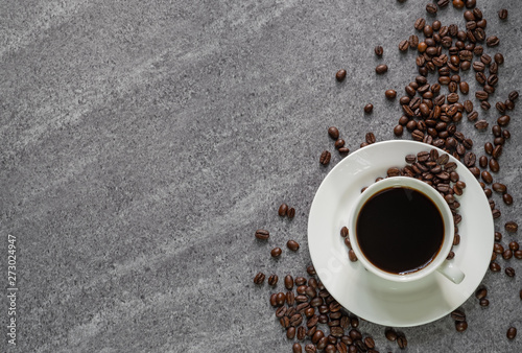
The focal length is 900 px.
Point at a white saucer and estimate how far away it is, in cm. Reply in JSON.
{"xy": [371, 285], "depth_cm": 72.0}
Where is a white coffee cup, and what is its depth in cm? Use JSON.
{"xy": [444, 248], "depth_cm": 69.3}
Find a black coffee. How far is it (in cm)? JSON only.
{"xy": [400, 230], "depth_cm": 70.5}
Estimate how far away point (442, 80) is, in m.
0.753
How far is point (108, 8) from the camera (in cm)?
76.9
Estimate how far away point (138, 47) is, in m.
0.767
